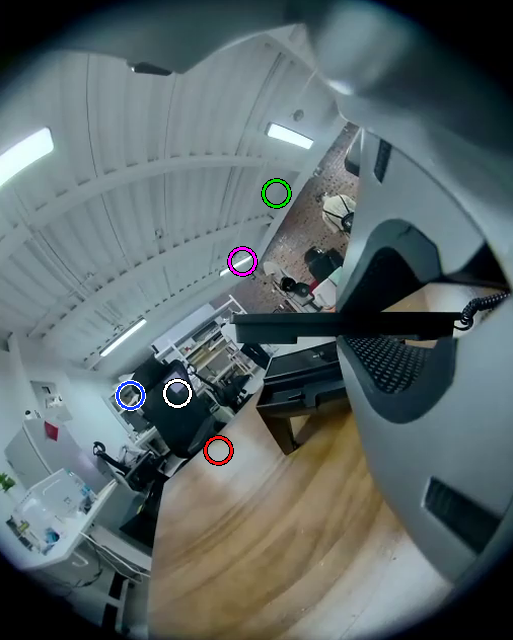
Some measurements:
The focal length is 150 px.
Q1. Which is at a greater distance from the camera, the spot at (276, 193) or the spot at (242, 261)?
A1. spot at (242, 261)

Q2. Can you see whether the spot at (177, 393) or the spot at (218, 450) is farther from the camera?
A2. spot at (177, 393)

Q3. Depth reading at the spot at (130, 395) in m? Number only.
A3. 2.80

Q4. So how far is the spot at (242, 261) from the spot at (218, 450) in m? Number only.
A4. 4.58

